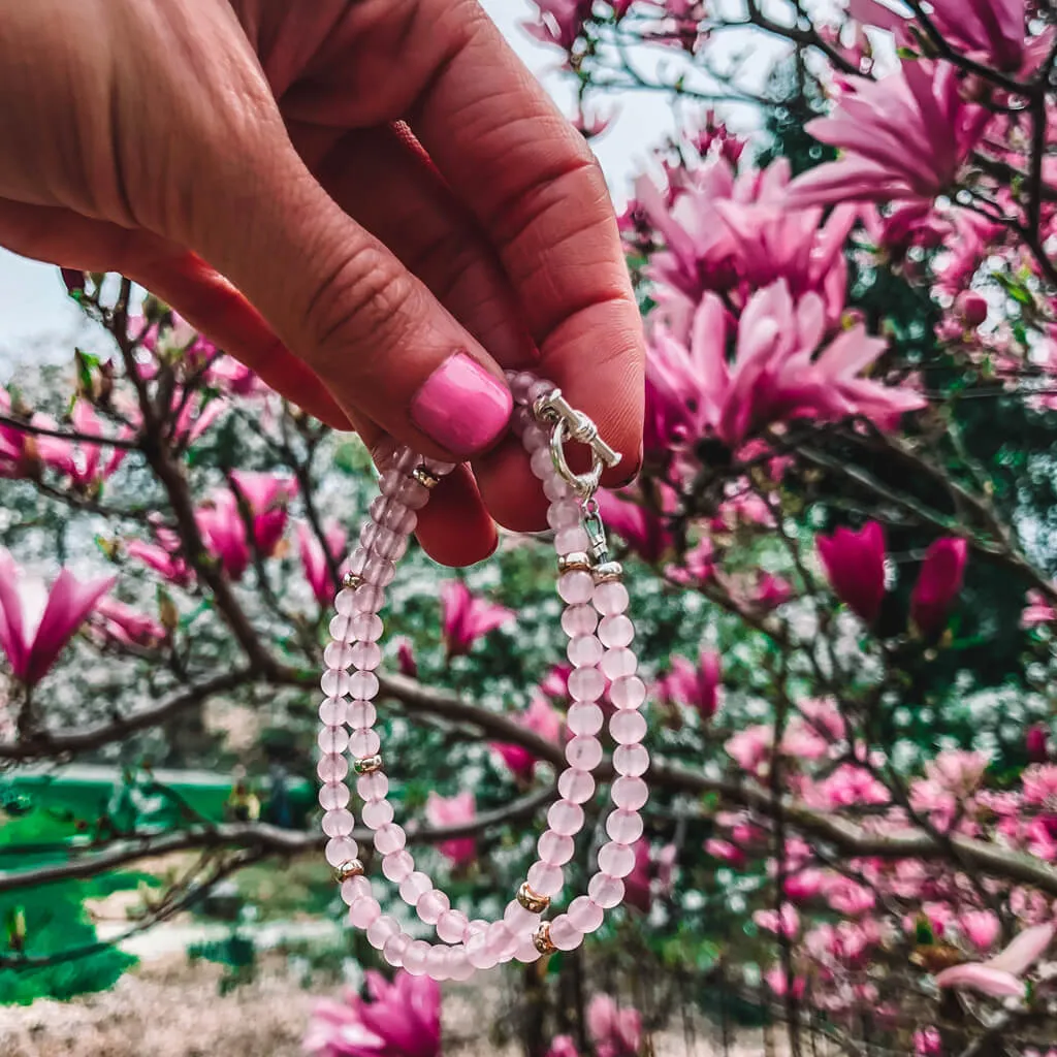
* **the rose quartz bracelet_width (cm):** 4.4
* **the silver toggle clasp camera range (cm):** 17.2
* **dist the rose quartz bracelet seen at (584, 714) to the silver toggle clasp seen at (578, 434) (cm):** 3.7
